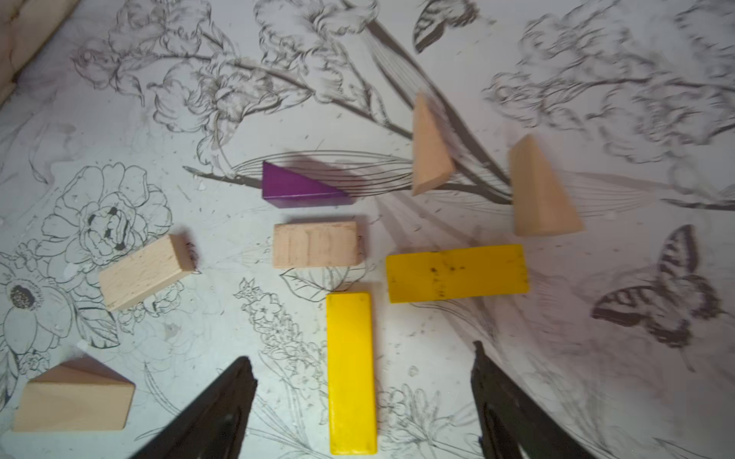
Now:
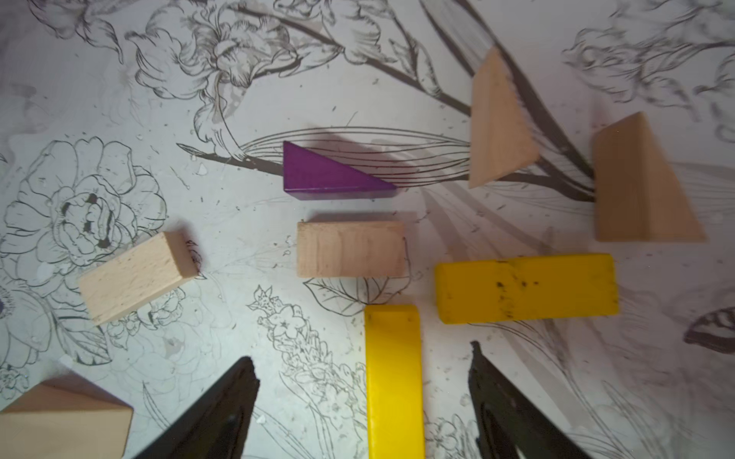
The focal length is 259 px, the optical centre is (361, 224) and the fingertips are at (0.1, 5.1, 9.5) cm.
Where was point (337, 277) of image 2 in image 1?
[305, 268]
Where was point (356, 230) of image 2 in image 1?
[320, 229]
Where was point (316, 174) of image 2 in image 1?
[288, 185]
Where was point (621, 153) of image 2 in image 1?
[522, 165]
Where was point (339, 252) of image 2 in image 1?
[306, 247]
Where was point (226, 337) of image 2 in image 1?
[215, 321]
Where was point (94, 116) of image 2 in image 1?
[119, 147]
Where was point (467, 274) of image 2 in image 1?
[408, 262]
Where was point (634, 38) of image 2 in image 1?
[537, 79]
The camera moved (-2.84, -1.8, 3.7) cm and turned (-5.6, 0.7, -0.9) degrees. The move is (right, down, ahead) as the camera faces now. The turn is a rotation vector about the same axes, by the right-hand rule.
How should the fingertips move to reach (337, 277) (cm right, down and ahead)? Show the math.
Same point in image 1: (305, 268)
Lens distortion: small
Without the rotation = (305, 268) rotated by (5.6, -0.7, 0.9) degrees = (302, 241)
Disparity in y = 241 - 277 = -36 px
Pixels from centre = 241 - 224 = 17 px
Depth = (focal length × move down - pixels from centre × move ahead) / disparity = (259 × (-1.8) - 17 × 3.7) / (-36) = (-466.2 - 62.9) / (-36) = -529.1 / (-36) = 14.7 cm
Right of the camera ≈ -1.4 cm
Down from the camera ≈ 2.8 cm
Offset = (right, down, depth) - fingertips = (-1.4, 2.8, 14.7) - (0.1, 5.1, 9.5) = (-1.5, -2.3, 5.2) cm
Between the fingers? no
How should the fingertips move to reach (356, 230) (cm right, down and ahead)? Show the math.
Same point in image 1: (320, 229)
Lens distortion: small
Without the rotation = (320, 229) rotated by (5.6, -0.7, 0.9) degrees = (317, 203)
Disparity in x = 317 - 356 = -39 px
Pixels from centre = 317 - 361 = -44 px
Depth = (focal length × move right - pixels from centre × move ahead) / disparity = (259 × (-2.84) - (-44) × 3.7) / (-39) = (-735.56 - (-162.8)) / (-39) = -572.76 / (-39) = 14.7 cm
Right of the camera = (x - centre x) × depth / focal length = (356 - 361) × 14.7 / 259 = -0.3 cm
Down from the camera = (y - centre y) × depth / focal length = (230 - 224) × 14.7 / 259 = 0.3 cm
Offset = (right, down, depth) - fingertips = (-0.3, 0.3, 14.7) - (0.1, 5.1, 9.5) = (-0.4, -4.8, 5.2) cm
Between the fingers? no
